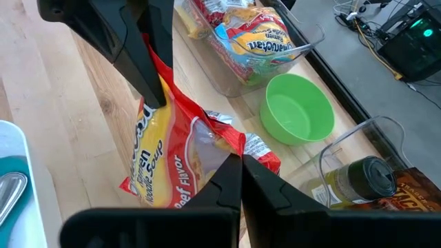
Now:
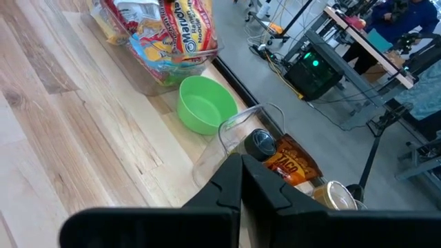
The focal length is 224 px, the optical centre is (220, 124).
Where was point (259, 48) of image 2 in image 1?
[348, 18]
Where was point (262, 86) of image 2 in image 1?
[348, 64]
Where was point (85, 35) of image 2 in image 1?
hidden
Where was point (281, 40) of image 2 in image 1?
[379, 5]
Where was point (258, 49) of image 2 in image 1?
[347, 18]
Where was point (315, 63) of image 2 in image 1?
[427, 33]
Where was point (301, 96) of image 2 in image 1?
[399, 75]
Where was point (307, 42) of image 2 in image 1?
[419, 5]
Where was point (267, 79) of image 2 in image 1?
[354, 55]
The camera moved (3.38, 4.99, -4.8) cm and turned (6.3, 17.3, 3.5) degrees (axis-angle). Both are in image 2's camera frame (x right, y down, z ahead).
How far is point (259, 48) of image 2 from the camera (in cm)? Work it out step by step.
Match in image 1: (348, 18)
Lens distortion: small
Corrected for the turn = (348, 18) rotated by (-6.3, -17.3, -3.5) degrees = (261, 52)
Disparity in y = 52 − 48 = 4 px, too small to triangulate
Depth ≈ 300.8 cm
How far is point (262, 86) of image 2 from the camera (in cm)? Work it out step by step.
Match in image 1: (348, 64)
Lens distortion: small
Corrected for the turn = (348, 64) rotated by (-6.3, -17.3, -3.5) degrees = (265, 90)
Disparity in y = 90 − 86 = 4 px, too small to triangulate
Depth ≈ 253.6 cm
